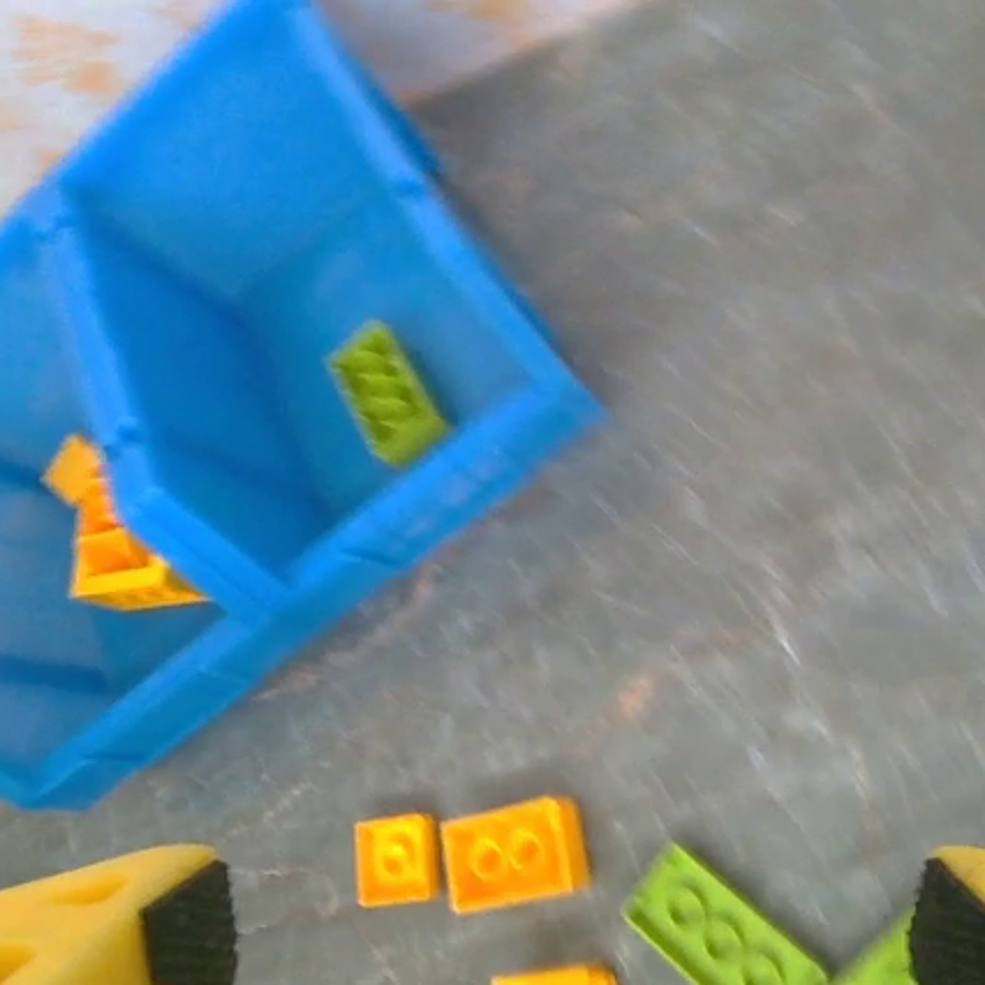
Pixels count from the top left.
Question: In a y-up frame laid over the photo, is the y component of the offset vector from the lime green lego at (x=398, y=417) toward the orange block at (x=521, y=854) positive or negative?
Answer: negative

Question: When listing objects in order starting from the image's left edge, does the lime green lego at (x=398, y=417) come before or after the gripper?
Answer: before

